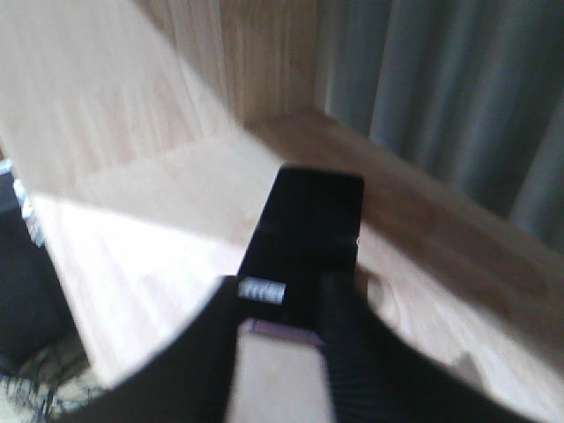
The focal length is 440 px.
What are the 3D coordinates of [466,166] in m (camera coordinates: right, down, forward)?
(0.194, -0.032, 0.457)

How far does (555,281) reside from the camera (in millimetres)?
291

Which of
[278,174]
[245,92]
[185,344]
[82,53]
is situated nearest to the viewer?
[185,344]

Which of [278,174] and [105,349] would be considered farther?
[278,174]

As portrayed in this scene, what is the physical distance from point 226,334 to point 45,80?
0.289 m

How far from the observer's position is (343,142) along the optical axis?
438 mm

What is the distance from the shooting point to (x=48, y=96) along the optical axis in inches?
13.06

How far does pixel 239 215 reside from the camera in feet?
1.141

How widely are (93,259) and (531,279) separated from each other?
30.0 cm

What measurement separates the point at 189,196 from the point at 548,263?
0.899 feet

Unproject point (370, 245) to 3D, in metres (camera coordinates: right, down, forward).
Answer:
(0.066, 0.036, 0.320)

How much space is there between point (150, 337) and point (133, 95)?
0.209m

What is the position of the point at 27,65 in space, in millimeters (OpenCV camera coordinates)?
(-180, -93, 313)

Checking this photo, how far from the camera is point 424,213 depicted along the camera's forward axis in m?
0.349

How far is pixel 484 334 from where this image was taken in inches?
10.20

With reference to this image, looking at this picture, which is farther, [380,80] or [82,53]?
[380,80]

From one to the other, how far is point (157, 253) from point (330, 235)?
0.126 meters

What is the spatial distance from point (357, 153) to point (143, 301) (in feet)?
0.790

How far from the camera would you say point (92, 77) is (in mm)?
344

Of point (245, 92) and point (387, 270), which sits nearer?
point (387, 270)

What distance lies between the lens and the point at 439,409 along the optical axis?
0.062m

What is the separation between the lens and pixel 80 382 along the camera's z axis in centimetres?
137.9

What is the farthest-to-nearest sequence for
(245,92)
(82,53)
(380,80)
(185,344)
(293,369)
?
(380,80) > (245,92) > (82,53) > (293,369) > (185,344)
